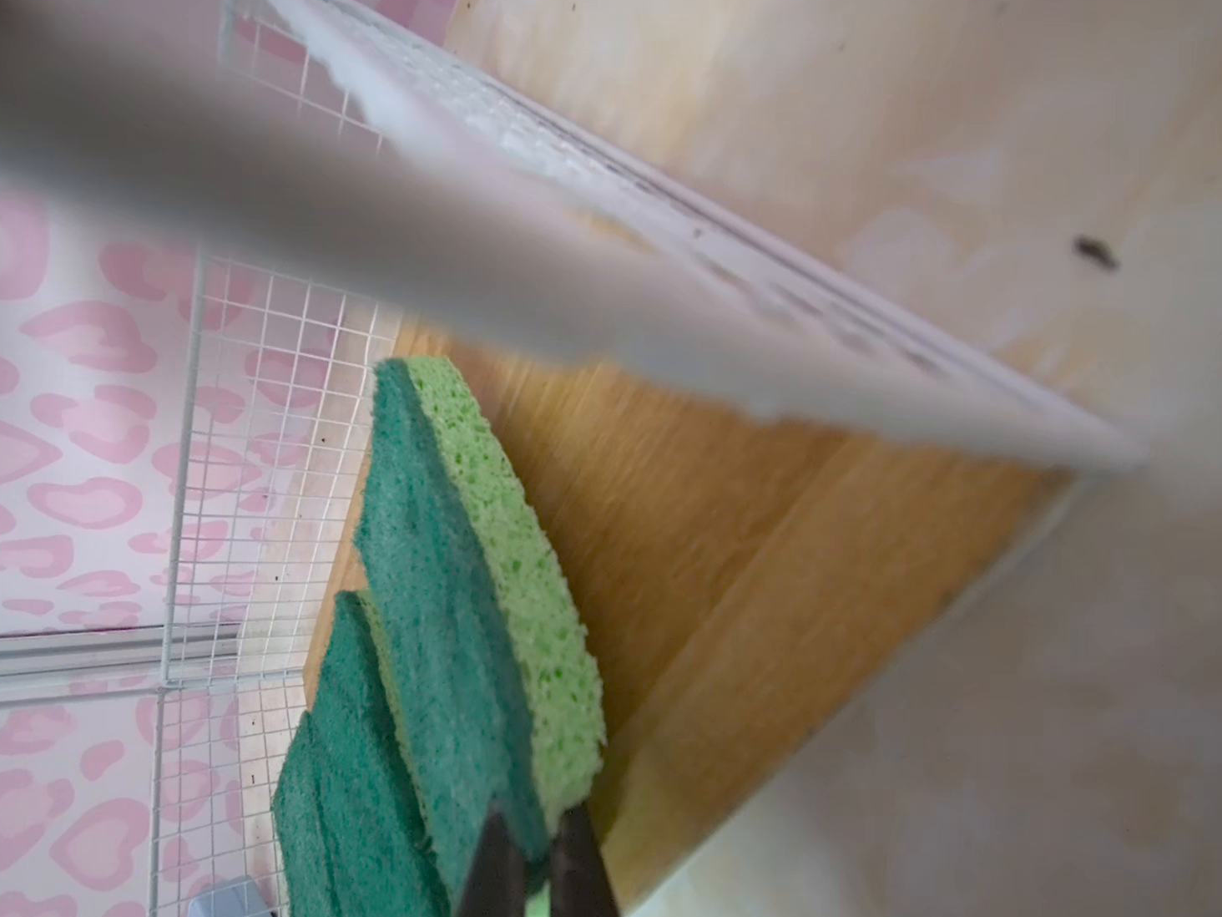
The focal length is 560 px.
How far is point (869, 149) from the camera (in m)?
0.09
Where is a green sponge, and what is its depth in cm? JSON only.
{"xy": [499, 688], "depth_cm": 9.4}
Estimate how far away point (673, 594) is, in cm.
10.4
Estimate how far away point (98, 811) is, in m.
0.55
